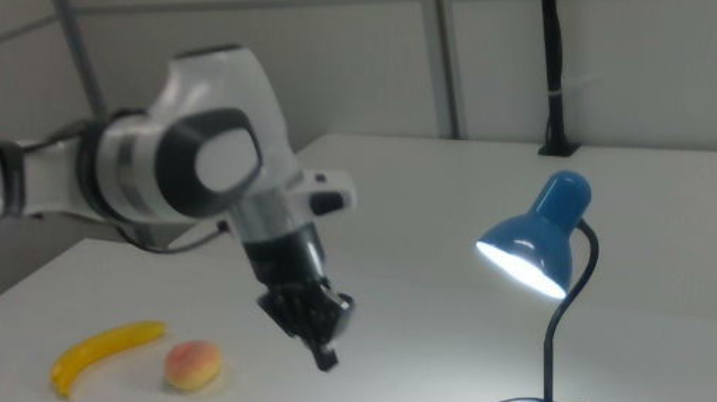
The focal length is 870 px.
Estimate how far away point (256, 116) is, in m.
0.786
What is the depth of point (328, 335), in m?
0.911
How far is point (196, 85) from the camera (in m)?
0.746
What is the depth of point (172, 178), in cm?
71.1
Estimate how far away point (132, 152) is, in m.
0.719
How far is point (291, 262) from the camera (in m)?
0.859
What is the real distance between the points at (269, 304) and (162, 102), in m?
0.267
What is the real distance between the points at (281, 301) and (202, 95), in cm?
24.2
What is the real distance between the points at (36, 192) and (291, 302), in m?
0.275
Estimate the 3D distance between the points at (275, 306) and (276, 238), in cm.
11.7
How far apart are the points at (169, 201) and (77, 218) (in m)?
0.126
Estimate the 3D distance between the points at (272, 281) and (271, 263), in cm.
2.0
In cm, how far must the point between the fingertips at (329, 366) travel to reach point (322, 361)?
2.1
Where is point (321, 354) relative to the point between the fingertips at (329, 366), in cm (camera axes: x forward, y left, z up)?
-2.3, 0.6, 1.5
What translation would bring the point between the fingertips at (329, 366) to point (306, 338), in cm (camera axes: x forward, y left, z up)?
-3.0, 2.0, 3.2
